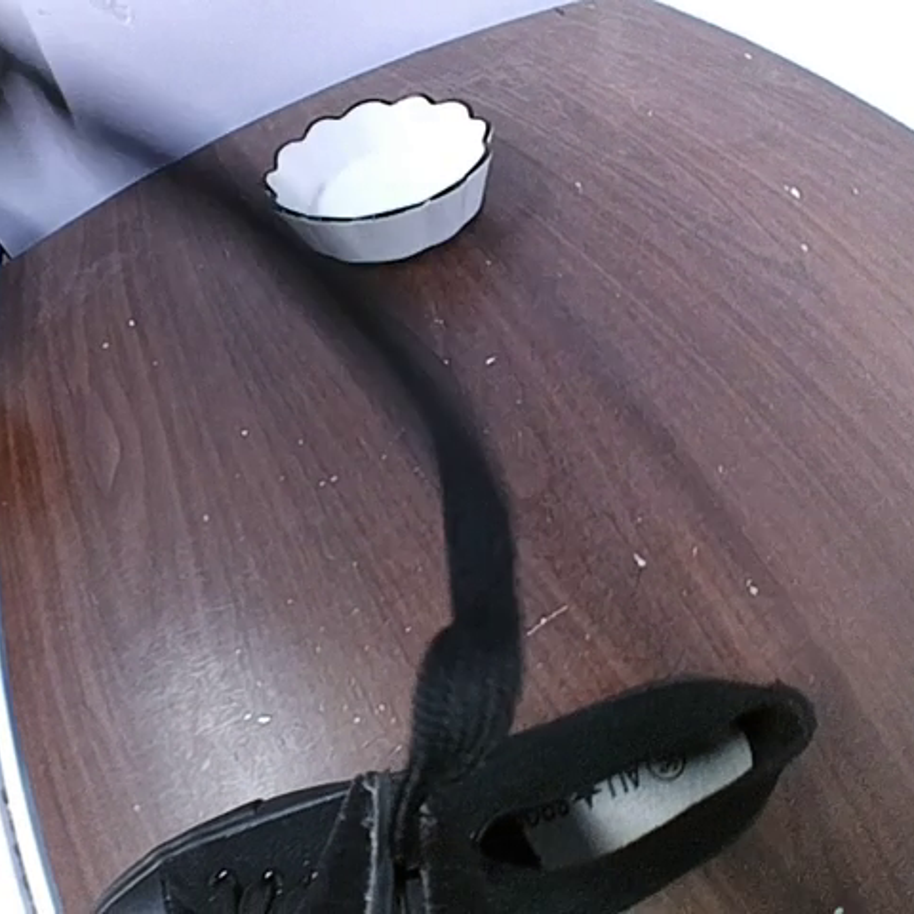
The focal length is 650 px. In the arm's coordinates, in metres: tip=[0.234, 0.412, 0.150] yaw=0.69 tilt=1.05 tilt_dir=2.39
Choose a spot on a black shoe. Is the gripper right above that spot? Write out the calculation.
Black shoe: pixel (614, 798)
Going straight down, the gripper lands at: (488, 826)
Offset right in the image ≈ 0.042 m
Offset up in the image ≈ 0.003 m
Image right, in the arm's axes = (cos(yaw), sin(yaw)) = (cos(0.69), sin(0.69)) = (0.771, 0.637)
Image up, in the arm's axes = (-sin(yaw), cos(yaw)) = (-0.637, 0.771)
Move = offset right · image right + offset up · image up = 0.042 · (0.771, 0.637) + 0.003 · (-0.637, 0.771) = (0.030, 0.029) m
Target = tip + move = (0.234, 0.412) + (0.030, 0.029) = (0.264, 0.441) m
Length of the move = √(0.030² + 0.029²) = 0.042 m
Lined up (within 0.02 m)? 0.042 ≥ 0.02, so no
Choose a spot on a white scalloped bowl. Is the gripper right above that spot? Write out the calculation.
White scalloped bowl: pixel (381, 181)
Going straight down, the gripper lands at: (488, 826)
Offset right in the image ≈ -0.030 m
Offset up in the image ≈ 0.363 m
Image right, in the arm's axes = (cos(yaw), sin(yaw)) = (cos(0.69), sin(0.69)) = (0.771, 0.637)
Image up, in the arm's axes = (-sin(yaw), cos(yaw)) = (-0.637, 0.771)
Move = offset right · image right + offset up · image up = -0.030 · (0.771, 0.637) + 0.363 · (-0.637, 0.771) = (-0.254, 0.261) m
Target = tip + move = (0.234, 0.412) + (-0.254, 0.261) = (-0.020, 0.673) m
Length of the move = √((-0.254)² + 0.261²) = 0.364 m
Lined up (within 0.02 m)? 0.364 ≥ 0.02, so no
